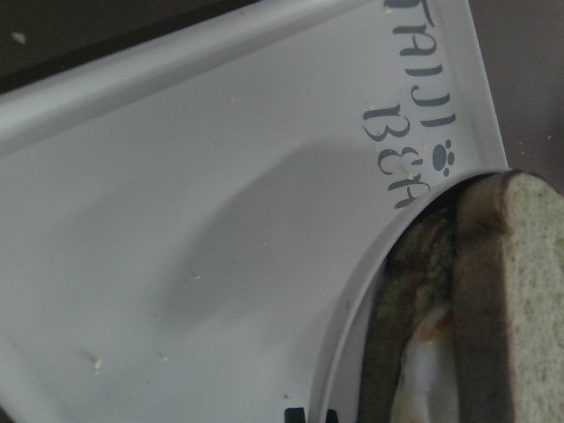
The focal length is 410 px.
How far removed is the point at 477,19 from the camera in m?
0.243

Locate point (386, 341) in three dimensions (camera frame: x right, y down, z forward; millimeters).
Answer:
(38, 47, 152)

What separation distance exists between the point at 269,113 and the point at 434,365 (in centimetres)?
11.5

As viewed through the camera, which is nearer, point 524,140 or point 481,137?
point 481,137

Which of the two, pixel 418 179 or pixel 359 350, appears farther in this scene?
pixel 418 179

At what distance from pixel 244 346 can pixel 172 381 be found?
3.3 cm

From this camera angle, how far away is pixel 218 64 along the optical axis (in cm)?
16.0

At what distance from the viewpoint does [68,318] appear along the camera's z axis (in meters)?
0.140

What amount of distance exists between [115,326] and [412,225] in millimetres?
119

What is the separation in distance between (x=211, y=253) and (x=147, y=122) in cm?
5.6

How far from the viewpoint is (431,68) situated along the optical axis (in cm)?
22.3

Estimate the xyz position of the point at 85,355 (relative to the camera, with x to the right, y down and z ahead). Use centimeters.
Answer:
(-6.9, 5.0, 14.5)

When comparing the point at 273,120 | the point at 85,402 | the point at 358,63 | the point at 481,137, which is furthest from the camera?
the point at 481,137

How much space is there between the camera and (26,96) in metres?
0.126

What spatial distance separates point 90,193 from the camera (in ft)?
0.463

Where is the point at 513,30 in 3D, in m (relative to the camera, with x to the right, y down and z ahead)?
(0.148, -0.118, 0.262)

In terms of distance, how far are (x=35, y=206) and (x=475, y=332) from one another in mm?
146

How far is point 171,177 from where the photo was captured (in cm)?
15.5

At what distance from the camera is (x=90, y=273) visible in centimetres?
14.3

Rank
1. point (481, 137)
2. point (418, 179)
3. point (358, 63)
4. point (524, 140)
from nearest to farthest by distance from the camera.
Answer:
point (358, 63), point (418, 179), point (481, 137), point (524, 140)

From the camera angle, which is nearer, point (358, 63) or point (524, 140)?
point (358, 63)

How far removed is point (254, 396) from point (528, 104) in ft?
0.842

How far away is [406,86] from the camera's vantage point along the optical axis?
0.215 m
